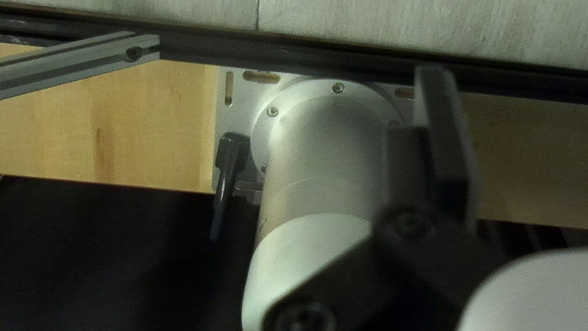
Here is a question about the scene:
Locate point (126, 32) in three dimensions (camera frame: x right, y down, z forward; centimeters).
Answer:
(-11.9, -9.6, 49.7)

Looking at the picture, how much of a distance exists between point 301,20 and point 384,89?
0.085m

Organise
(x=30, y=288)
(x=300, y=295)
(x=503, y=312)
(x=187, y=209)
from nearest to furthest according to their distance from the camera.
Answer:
(x=503, y=312), (x=300, y=295), (x=30, y=288), (x=187, y=209)

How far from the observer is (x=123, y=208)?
3.115 ft

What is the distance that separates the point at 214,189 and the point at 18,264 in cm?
34.8

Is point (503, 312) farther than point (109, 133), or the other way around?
point (109, 133)

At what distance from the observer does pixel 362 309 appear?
10.2 centimetres

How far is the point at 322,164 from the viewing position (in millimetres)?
435

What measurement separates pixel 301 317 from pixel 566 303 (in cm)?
3.8

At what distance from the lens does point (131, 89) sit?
21.67 inches

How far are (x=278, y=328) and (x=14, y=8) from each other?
476mm

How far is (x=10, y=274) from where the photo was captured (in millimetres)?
823

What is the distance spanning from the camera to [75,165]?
59.7 centimetres

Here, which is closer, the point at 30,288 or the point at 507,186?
the point at 507,186

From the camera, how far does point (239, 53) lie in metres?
0.507

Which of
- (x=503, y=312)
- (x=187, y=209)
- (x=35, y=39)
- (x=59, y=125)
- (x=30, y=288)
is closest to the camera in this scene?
(x=503, y=312)

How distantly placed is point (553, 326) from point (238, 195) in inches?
21.08

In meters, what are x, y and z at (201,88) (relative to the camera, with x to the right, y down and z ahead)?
(-0.072, -0.061, 0.546)

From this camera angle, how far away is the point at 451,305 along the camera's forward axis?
0.094 m

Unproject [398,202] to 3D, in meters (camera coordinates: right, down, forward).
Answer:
(0.017, 0.006, 0.113)

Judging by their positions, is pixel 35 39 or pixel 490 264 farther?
pixel 35 39

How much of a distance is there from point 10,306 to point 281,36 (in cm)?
46.4

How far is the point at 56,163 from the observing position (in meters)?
0.596
